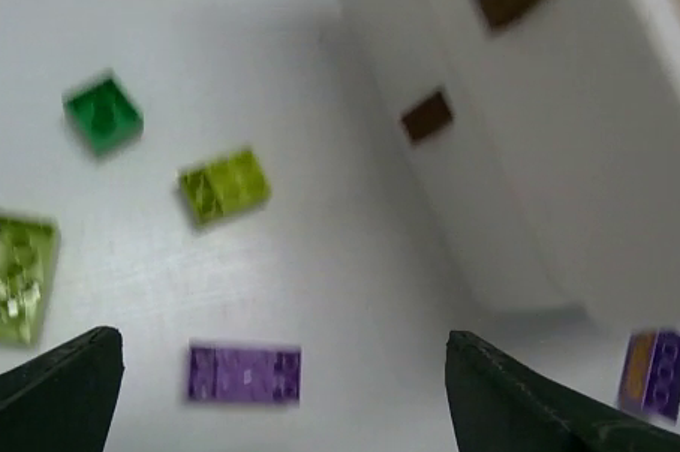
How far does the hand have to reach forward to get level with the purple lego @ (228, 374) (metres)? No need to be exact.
0.08 m
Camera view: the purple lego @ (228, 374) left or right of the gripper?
left
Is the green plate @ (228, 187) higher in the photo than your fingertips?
yes
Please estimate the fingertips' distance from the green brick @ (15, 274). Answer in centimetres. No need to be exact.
21 cm
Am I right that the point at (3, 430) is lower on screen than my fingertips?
yes
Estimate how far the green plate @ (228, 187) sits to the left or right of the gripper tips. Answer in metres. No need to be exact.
0.04 m to the left
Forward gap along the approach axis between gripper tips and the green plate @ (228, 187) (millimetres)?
174 mm
